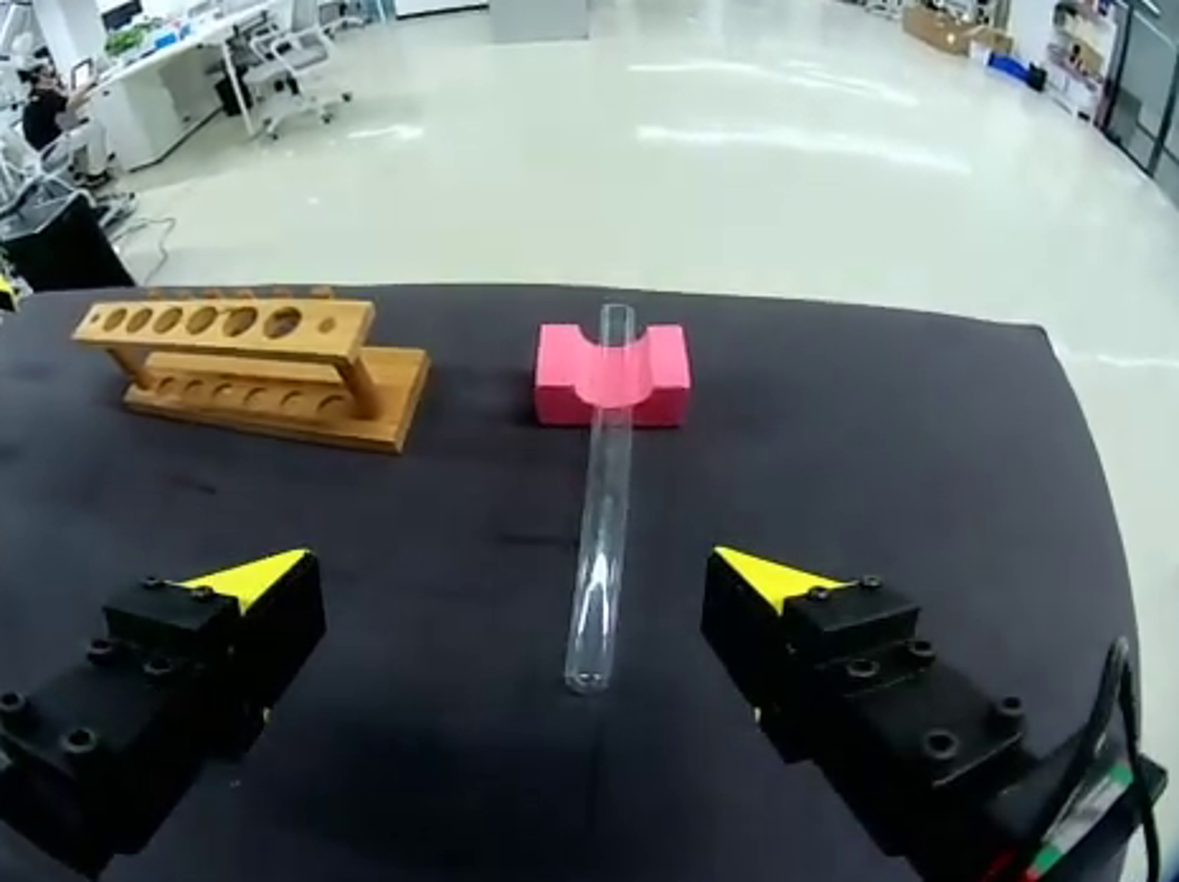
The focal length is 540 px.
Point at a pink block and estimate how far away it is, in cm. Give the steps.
Pixel: (574, 386)
Opposite edges: (536, 375), (688, 375)
Apparent size = 688 − 536 = 152 px
Actual size ≈ 7.8 cm
Distance = focal length × actual size / apparent size = 540 × 7.8 / 152 = 27.7 cm
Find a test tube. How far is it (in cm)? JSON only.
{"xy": [597, 596], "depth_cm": 23.1}
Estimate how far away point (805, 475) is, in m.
0.260
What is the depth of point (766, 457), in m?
0.270
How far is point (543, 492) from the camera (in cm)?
27.1
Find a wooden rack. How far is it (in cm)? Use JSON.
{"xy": [214, 351], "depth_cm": 24.9}
